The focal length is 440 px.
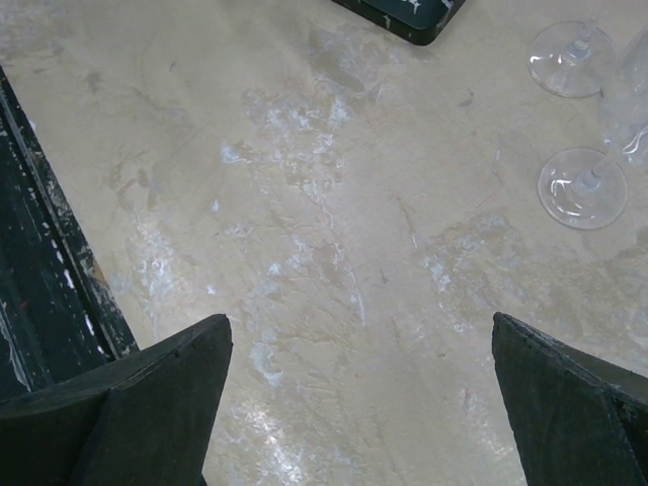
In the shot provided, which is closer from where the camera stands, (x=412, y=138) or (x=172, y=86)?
(x=412, y=138)

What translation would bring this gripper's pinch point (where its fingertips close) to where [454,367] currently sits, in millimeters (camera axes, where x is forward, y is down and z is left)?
(163, 62, -82)

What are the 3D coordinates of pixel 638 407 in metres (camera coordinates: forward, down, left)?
(0.065, 0.026, -0.050)

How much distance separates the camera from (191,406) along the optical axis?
0.12m

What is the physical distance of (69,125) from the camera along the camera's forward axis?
428mm

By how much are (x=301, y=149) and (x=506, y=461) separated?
0.936 ft

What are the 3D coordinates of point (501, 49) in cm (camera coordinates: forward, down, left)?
(36.9, -16.9, -15.5)

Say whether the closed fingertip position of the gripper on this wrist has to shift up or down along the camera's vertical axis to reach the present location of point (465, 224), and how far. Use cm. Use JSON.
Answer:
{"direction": "up", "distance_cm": 4.3}

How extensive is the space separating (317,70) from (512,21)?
0.18 meters

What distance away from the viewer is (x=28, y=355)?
374 mm

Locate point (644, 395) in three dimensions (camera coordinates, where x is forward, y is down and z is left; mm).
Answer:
(71, 27, -56)

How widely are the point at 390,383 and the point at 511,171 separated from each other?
0.19 metres

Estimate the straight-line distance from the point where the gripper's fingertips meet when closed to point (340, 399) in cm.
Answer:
19.2

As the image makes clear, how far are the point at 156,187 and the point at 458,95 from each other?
0.886 feet

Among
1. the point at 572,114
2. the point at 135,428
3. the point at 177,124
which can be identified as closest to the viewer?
the point at 135,428

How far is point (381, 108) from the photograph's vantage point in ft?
1.23

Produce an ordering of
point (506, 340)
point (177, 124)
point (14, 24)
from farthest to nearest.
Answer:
1. point (14, 24)
2. point (177, 124)
3. point (506, 340)

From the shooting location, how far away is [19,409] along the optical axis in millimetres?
72

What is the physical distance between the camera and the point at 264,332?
343mm

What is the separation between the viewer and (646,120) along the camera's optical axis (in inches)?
7.57

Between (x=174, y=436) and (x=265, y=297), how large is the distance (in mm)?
245

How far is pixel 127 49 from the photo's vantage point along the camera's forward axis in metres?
0.44

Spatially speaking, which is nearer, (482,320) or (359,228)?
(482,320)

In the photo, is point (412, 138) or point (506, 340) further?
point (412, 138)

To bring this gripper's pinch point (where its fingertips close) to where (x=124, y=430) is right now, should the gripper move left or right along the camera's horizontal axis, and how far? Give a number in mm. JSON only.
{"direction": "left", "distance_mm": 49}

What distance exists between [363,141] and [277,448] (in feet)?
0.81

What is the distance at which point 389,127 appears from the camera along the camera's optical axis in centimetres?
36.9
